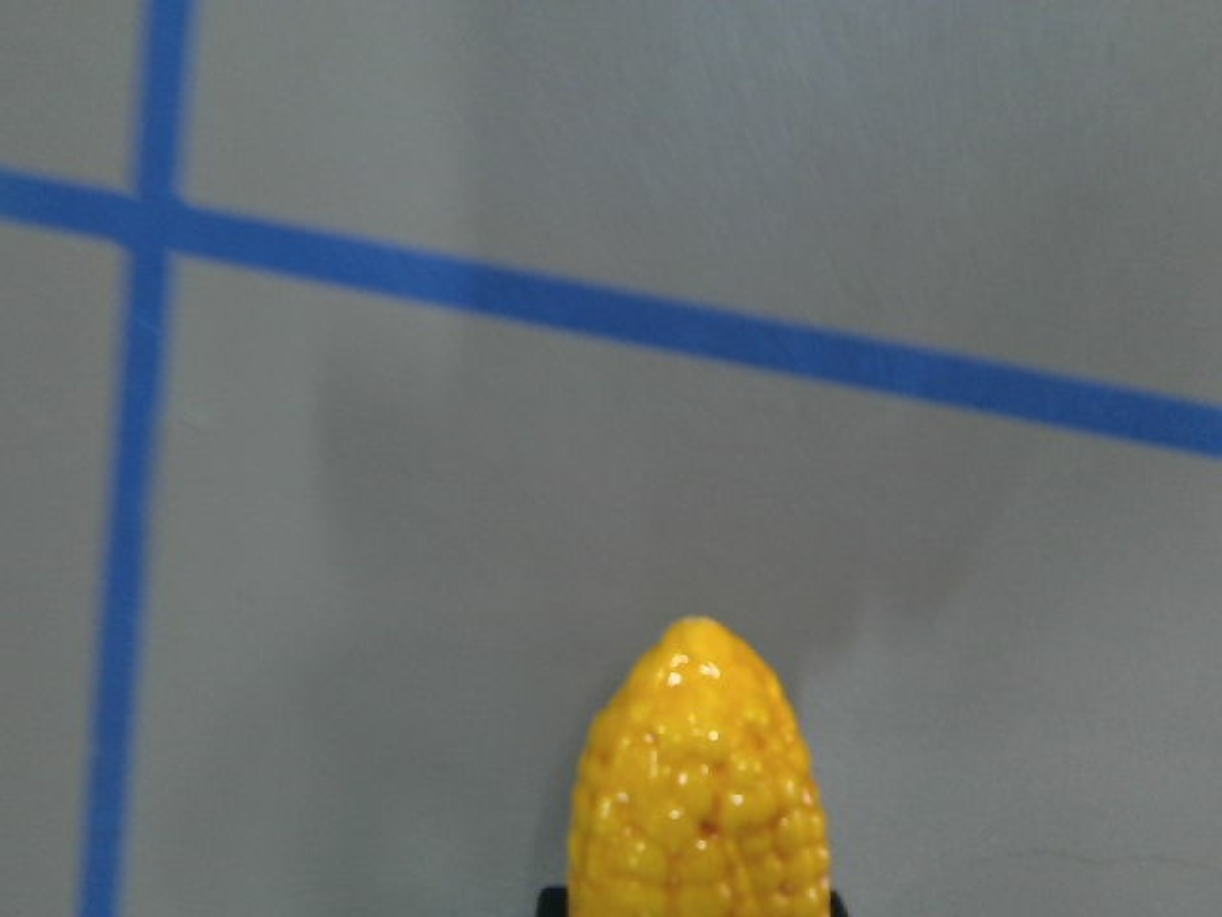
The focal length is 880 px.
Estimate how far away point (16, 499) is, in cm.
18.8
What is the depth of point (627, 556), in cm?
18.1
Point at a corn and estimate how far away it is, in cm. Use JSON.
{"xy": [697, 812], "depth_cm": 13.1}
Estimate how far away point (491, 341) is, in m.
0.176
